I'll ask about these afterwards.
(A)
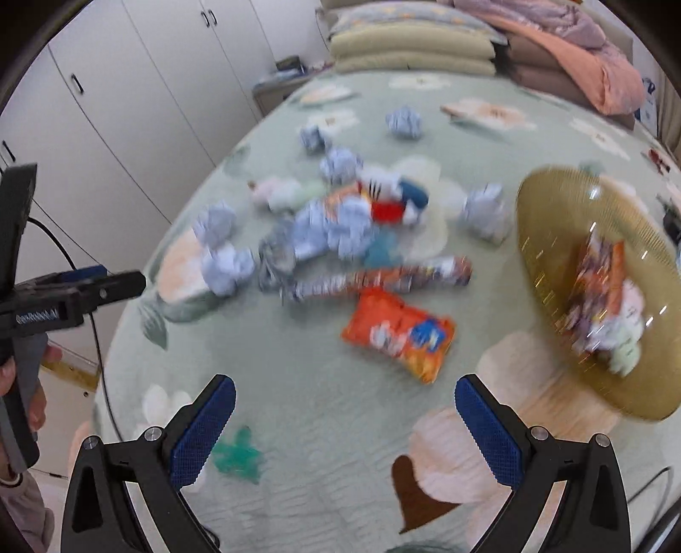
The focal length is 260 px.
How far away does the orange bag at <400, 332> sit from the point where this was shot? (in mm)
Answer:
193
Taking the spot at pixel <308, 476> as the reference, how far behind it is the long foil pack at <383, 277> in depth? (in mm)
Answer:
48
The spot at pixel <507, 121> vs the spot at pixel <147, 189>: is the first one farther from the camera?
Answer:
no
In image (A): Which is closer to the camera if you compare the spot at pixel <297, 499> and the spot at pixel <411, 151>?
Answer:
spot at pixel <297, 499>
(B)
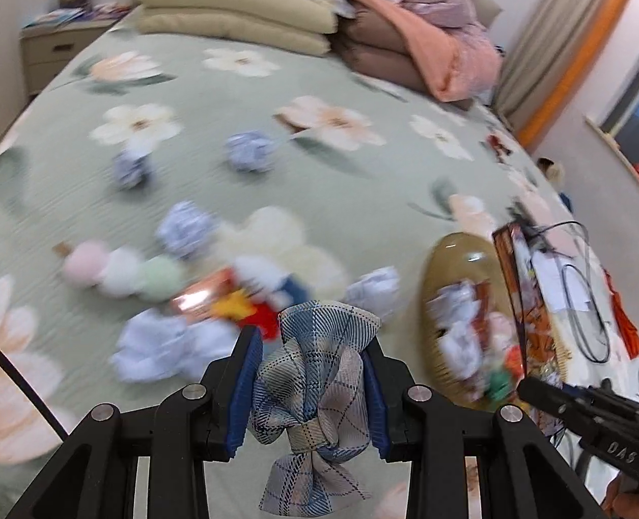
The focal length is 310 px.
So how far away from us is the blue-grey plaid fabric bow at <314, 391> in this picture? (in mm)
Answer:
97
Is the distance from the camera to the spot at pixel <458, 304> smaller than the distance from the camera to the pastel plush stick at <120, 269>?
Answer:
no
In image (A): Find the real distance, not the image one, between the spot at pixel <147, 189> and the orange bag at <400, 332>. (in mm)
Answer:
1170
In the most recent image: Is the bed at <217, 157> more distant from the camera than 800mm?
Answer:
no
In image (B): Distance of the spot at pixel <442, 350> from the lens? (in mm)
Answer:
280
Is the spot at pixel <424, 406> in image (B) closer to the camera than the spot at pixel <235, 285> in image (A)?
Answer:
yes
